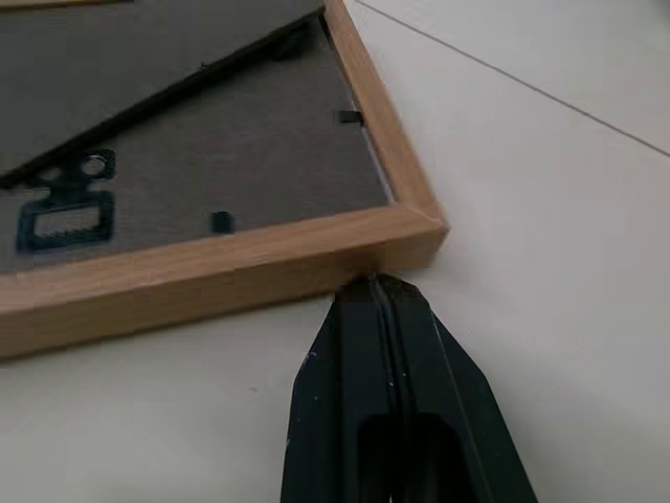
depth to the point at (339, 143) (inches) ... 4.5
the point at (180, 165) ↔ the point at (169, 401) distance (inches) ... 2.3
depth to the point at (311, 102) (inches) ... 4.8
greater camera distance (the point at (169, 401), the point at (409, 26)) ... point at (409, 26)
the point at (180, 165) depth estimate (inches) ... 4.1
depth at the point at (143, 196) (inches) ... 3.9
